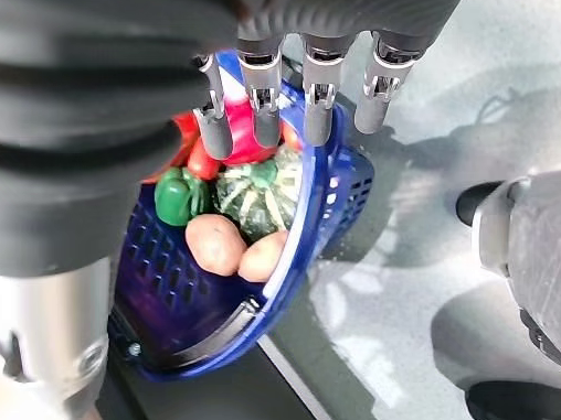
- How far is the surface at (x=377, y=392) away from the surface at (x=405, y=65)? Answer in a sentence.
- The distance separating the surface at (x=377, y=392) and the surface at (x=405, y=65) is roughly 68.6 cm.
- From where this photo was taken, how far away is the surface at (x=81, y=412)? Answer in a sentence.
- In this image, the depth of the surface at (x=81, y=412) is roughly 8.4 cm.
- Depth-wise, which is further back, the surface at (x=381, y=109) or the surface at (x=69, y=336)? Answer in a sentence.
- Checking the surface at (x=381, y=109) against the surface at (x=69, y=336), the farther from the camera turns out to be the surface at (x=381, y=109).
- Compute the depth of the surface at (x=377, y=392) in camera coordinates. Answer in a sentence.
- From where the picture was taken, the surface at (x=377, y=392) is about 66.8 cm away.
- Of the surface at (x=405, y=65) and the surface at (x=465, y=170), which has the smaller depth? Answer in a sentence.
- Measured from the camera, the closer of the surface at (x=405, y=65) and the surface at (x=465, y=170) is the surface at (x=405, y=65).
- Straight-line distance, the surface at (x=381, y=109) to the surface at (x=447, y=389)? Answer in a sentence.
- The distance separating the surface at (x=381, y=109) and the surface at (x=447, y=389) is roughly 62.6 cm.
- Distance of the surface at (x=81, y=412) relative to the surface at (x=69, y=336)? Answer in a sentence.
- A string stretched from the surface at (x=69, y=336) to the surface at (x=81, y=412) would measure 3.2 cm.
